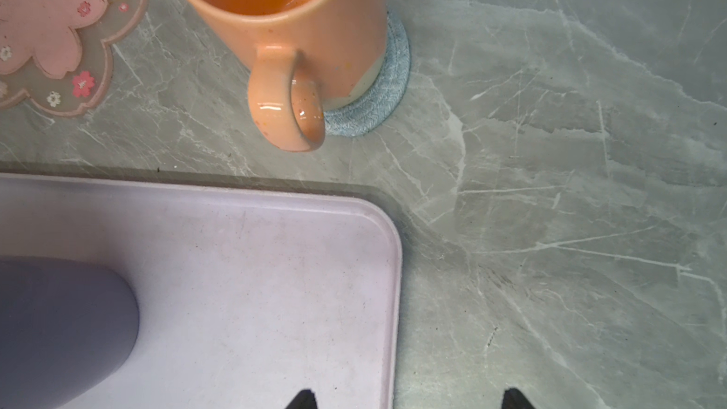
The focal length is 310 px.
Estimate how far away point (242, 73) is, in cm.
22.6
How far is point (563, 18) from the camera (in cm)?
22.1
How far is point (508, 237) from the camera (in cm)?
21.0
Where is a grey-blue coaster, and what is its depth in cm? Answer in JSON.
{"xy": [361, 115], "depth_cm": 21.4}
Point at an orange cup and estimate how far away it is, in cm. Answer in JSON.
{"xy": [296, 10], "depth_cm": 12.1}
